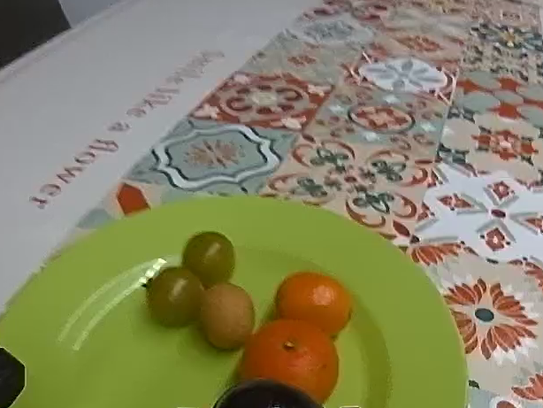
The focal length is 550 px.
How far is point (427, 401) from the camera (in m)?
0.211
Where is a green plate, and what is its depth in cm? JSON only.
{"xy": [109, 376], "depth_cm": 24.4}
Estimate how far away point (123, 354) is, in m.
0.252
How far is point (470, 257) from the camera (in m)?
0.295
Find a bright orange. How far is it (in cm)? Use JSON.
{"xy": [291, 352], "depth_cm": 21.1}
